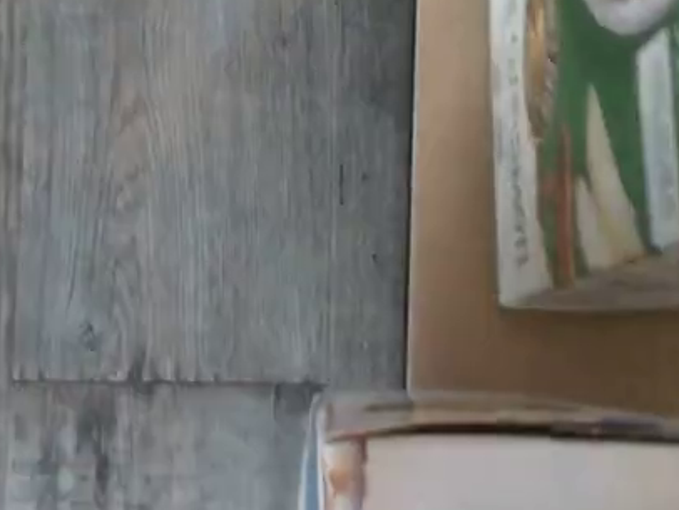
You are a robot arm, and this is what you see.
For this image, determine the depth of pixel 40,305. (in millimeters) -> 420 mm
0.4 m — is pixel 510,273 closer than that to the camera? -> yes
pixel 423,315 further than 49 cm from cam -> no
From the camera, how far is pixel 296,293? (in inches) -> 16.6 in
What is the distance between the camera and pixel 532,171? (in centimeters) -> 27.7 cm
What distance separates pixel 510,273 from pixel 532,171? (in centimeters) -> 4.6 cm
